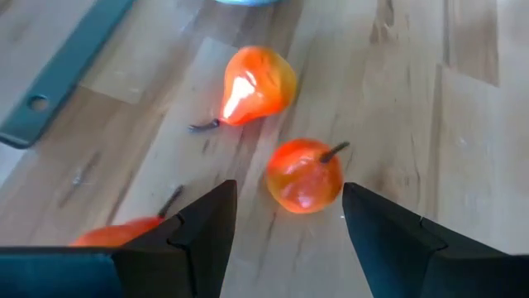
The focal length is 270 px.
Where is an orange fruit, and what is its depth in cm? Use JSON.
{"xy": [304, 175], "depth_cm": 10.3}
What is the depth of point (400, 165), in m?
0.135
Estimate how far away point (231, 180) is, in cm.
11.8
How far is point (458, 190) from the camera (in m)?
0.137
